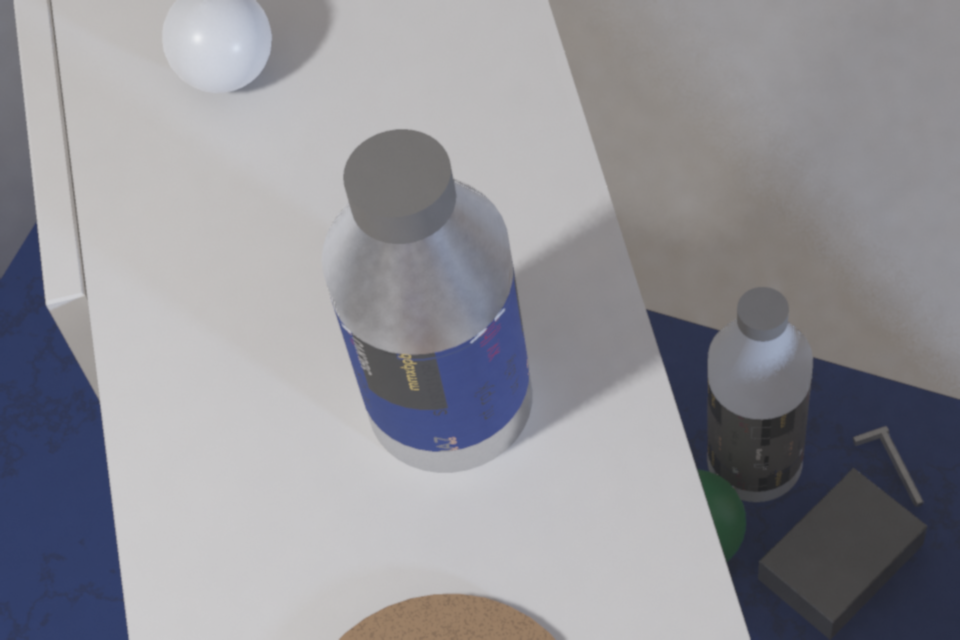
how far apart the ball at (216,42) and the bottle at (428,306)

Around 18.8 centimetres.

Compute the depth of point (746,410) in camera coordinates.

Around 113.4 centimetres.

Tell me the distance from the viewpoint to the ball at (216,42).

Around 66.8 centimetres.

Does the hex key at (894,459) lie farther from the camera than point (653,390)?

Yes.

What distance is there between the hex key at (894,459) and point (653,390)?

Around 66.3 centimetres.

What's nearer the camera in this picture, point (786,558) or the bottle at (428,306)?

The bottle at (428,306).

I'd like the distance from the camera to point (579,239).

Around 64.9 centimetres.

